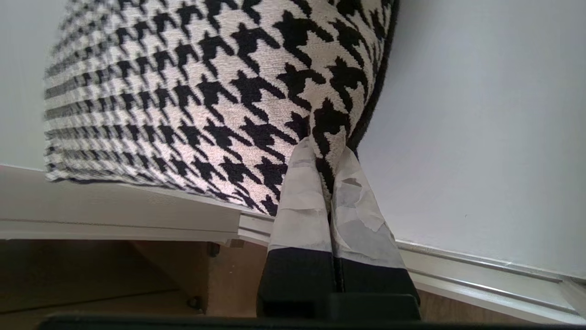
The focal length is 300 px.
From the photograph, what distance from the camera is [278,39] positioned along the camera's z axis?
0.14 meters

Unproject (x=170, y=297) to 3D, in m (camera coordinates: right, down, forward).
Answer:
(-0.442, 0.462, 1.041)

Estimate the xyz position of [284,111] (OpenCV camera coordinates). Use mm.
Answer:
(-5, -28, 148)

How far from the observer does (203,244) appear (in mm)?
1050

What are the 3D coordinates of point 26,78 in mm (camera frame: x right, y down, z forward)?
(-441, -147, 481)

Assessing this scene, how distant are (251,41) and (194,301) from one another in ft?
3.56

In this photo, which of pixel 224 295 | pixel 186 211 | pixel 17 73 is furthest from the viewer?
pixel 224 295

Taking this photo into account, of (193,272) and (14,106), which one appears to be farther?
(193,272)

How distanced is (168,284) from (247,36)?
116.5 cm

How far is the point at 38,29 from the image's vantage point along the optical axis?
48.5 cm

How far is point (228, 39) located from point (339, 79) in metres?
0.06

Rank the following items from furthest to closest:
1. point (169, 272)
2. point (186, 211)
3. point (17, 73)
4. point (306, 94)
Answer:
point (169, 272), point (186, 211), point (17, 73), point (306, 94)

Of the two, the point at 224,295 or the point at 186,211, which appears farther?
the point at 224,295

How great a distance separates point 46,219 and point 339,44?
2.114ft

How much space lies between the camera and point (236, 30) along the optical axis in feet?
0.50

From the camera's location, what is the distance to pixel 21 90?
0.48m

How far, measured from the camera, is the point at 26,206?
513 mm

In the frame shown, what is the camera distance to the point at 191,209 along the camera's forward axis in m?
0.79

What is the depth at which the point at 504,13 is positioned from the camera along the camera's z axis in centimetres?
18.8

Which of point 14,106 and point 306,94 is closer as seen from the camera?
point 306,94

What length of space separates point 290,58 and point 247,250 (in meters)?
0.87

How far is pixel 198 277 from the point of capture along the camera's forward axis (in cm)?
104.3
